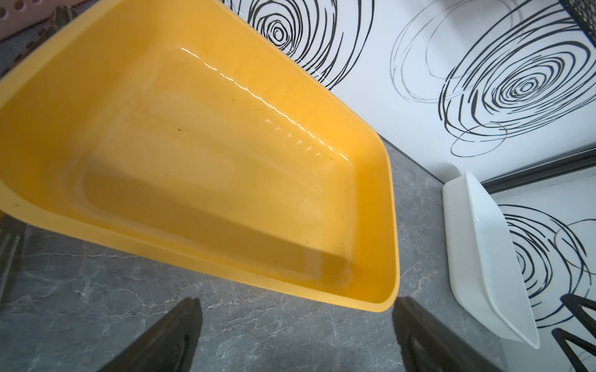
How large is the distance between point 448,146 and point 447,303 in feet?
1.223

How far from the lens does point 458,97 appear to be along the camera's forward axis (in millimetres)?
451

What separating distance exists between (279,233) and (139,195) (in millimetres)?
146

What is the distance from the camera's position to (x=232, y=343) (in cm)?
19.4

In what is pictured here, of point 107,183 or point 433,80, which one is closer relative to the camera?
point 107,183

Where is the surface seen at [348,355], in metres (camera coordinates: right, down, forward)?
(0.066, 0.196, 0.260)

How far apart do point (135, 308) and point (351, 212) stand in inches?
11.02

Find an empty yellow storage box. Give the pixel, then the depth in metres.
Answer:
(193, 161), 0.224 metres

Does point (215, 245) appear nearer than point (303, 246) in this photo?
Yes

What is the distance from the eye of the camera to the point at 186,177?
215 mm

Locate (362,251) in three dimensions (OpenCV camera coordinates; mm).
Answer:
(95, 84, 297)

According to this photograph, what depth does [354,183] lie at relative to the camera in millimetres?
355

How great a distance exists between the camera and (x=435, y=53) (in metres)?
0.386

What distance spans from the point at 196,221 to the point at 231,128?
11.7 cm

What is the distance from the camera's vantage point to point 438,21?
0.346 metres

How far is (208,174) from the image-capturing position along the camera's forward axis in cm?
22.9

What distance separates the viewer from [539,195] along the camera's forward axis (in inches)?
23.17

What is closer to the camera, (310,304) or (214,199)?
(214,199)
